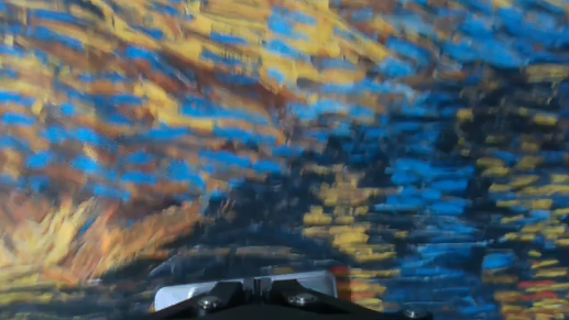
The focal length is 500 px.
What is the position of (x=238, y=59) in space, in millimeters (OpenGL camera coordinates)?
(-32, 69, -338)

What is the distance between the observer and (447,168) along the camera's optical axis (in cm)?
34.6

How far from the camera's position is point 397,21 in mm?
340

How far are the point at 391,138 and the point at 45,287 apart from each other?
262mm

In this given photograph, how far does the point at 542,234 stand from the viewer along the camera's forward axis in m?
0.350

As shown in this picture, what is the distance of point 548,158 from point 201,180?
237 millimetres

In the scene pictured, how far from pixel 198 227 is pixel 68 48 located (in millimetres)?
150

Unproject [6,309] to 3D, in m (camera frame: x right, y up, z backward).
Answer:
(-0.195, -0.105, -0.345)

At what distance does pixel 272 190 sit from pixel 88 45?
0.160 meters

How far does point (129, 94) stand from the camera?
0.337 m

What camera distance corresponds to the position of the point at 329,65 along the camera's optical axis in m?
0.340

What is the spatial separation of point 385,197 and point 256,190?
0.089m

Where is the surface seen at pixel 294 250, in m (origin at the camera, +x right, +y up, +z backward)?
(0.007, -0.063, -0.349)

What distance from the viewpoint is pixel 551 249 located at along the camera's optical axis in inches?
13.83

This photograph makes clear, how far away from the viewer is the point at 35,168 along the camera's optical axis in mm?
339

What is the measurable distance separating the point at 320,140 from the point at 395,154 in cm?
5.2

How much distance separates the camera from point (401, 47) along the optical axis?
34.1 cm

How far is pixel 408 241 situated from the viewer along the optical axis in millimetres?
349
